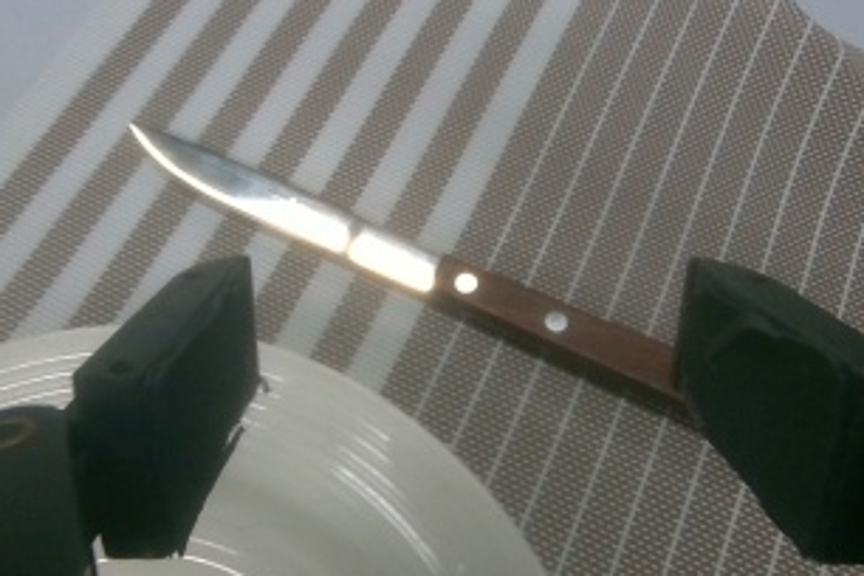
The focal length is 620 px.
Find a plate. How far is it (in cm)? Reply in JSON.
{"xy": [348, 506], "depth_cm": 14.4}
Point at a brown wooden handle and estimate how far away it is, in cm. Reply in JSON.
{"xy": [605, 343], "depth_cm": 18.2}
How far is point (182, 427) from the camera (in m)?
0.071
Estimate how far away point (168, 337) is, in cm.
7.2
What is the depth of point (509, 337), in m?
0.187
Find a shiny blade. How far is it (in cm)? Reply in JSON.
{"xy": [232, 184], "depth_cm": 20.0}
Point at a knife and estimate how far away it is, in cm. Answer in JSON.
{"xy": [433, 275], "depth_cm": 19.1}
